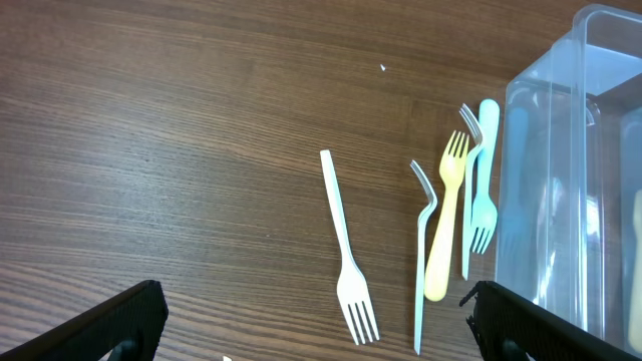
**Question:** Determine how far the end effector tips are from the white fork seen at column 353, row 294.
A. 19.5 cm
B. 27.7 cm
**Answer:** A

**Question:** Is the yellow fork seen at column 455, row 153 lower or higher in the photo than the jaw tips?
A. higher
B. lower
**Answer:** A

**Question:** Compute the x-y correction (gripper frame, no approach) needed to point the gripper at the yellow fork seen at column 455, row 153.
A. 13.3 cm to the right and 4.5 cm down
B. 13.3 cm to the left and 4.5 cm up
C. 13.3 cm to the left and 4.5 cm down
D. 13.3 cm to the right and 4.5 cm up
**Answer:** A

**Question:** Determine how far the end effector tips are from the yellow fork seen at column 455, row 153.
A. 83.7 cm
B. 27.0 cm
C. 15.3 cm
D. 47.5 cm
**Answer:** B

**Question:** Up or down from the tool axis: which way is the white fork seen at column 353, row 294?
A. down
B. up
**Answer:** A

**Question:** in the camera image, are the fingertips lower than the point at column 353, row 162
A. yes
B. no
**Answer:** A

